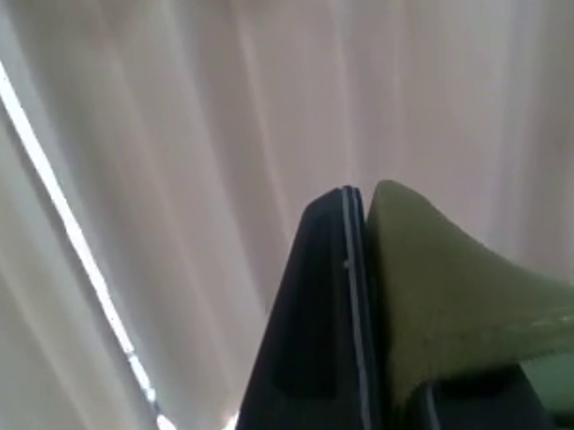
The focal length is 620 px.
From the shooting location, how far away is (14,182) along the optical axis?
2.432 ft

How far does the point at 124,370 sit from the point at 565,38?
2.625 feet

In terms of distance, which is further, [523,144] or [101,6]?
[523,144]

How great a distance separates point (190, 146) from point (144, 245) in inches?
6.38

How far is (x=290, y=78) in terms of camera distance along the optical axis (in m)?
0.769

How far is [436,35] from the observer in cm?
79.0

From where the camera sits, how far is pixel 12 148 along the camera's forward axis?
719mm

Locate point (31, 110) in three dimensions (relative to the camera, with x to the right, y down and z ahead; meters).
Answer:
(-0.283, -0.115, 0.701)

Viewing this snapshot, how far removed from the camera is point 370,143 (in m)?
0.844

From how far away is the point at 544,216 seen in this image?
101.7cm

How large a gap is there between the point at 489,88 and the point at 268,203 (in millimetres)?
347

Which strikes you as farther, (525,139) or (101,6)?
(525,139)

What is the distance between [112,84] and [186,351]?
1.453 feet

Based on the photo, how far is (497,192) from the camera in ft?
3.147

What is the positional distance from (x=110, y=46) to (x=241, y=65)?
5.87 inches

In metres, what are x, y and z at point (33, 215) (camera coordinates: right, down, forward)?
(-0.311, 0.000, 0.773)

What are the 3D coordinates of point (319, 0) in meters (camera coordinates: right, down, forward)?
(0.037, -0.248, 0.724)

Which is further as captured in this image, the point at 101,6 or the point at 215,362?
the point at 215,362

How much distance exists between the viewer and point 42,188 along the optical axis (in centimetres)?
75.5

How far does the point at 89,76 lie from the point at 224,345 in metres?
0.472

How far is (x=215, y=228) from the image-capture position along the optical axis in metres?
0.848
